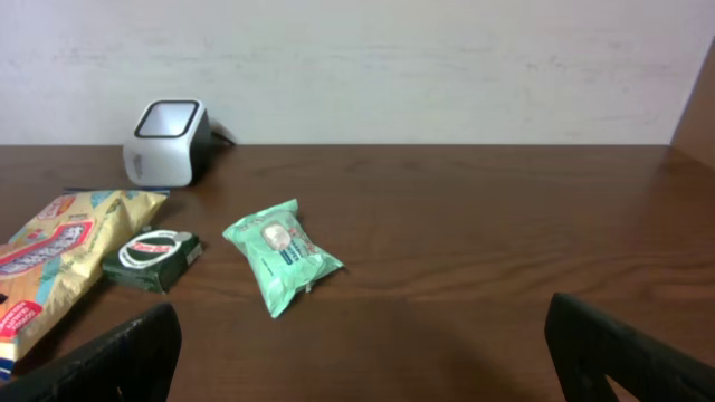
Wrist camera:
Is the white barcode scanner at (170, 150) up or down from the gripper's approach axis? In the gripper's frame, the vertical direction toward the white barcode scanner at (170, 150) is down.
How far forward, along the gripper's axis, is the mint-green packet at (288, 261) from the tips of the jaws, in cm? Along the tool axis, the mint-green packet at (288, 261) sits beyond the tool tip by 19.1 centimetres.
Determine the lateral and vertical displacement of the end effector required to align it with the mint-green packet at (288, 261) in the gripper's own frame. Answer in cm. The alignment correction needed for the mint-green packet at (288, 261) in the gripper's frame is 5.8 centimetres to the left and 10.8 centimetres down.
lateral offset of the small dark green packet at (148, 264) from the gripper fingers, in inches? To line the gripper up with the small dark green packet at (148, 264), it needs to move 7.2 inches to the left.
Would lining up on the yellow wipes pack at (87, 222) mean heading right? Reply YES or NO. NO
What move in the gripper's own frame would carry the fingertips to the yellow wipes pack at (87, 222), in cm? Measured from the fingertips in the tool frame, the yellow wipes pack at (87, 222) lies 26.4 centimetres to the left, 9.6 centimetres down and 23.8 centimetres forward.
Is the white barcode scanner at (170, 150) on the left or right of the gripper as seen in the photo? In this image, the white barcode scanner at (170, 150) sits on the gripper's left.
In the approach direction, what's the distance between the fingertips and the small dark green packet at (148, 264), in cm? In the gripper's forward direction, the gap from the tips to the small dark green packet at (148, 264) measures 19.3 centimetres.
